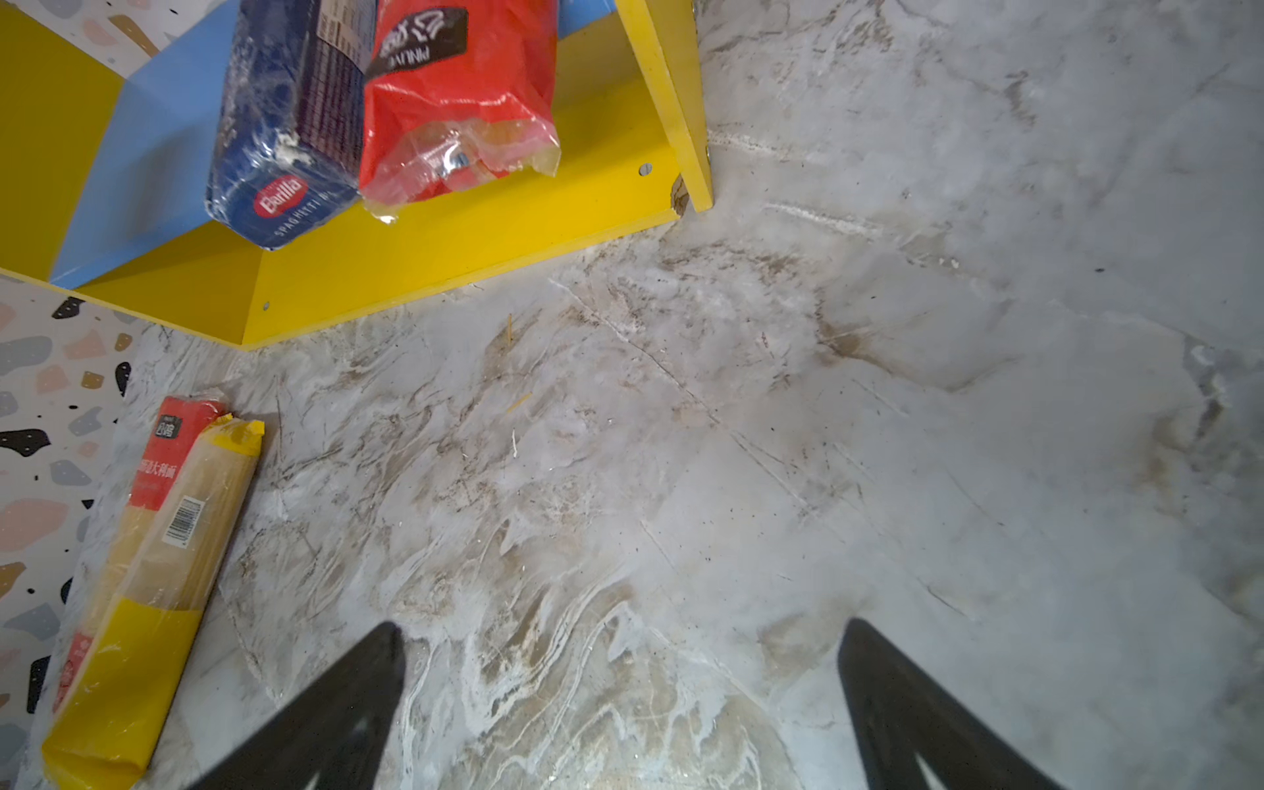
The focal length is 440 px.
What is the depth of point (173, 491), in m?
0.405
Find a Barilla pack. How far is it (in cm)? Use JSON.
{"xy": [283, 182], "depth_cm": 18.3}
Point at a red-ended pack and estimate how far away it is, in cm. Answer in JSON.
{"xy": [463, 70], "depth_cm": 14.1}
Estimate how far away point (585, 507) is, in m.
0.275
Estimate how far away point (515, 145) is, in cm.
15.0
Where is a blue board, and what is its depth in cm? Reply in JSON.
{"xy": [142, 195], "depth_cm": 31.7}
